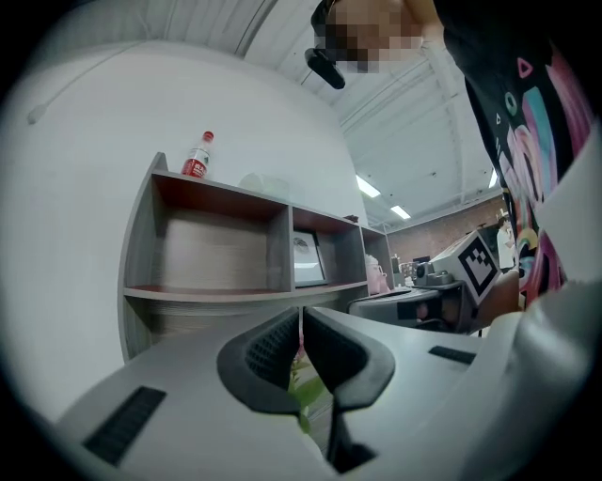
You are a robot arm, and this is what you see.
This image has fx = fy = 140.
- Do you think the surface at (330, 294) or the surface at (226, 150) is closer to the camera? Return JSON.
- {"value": "surface at (226, 150)"}
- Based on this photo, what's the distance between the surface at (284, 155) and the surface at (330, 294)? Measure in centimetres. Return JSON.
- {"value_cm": 63.6}
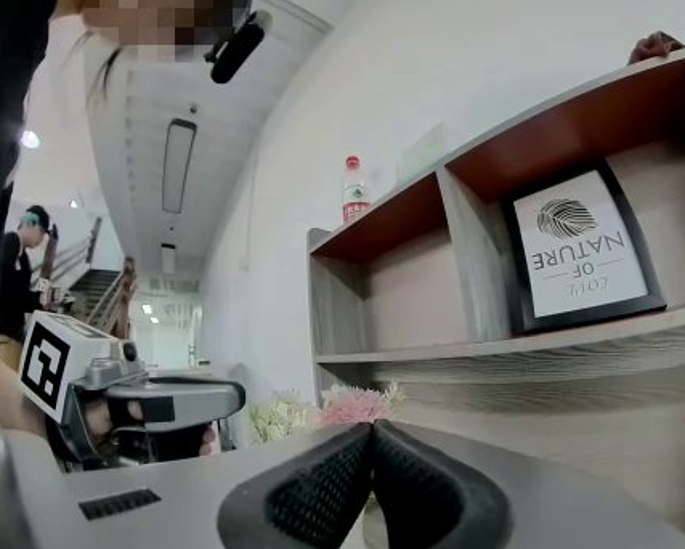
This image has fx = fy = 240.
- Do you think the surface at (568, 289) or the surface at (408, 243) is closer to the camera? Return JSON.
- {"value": "surface at (568, 289)"}
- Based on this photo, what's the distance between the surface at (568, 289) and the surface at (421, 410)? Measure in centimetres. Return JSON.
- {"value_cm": 31.6}
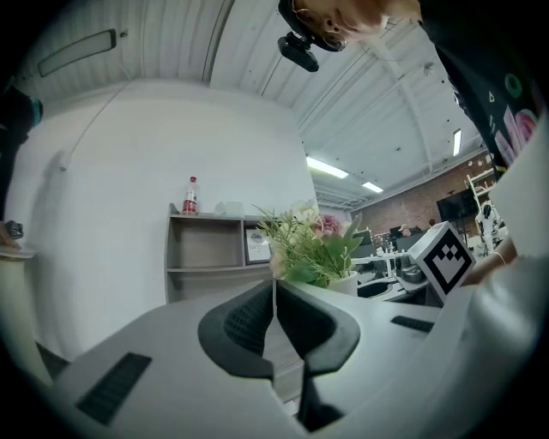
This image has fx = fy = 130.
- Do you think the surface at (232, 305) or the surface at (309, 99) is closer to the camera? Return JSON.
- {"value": "surface at (232, 305)"}
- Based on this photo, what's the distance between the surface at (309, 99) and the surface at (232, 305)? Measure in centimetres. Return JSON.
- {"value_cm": 84.6}
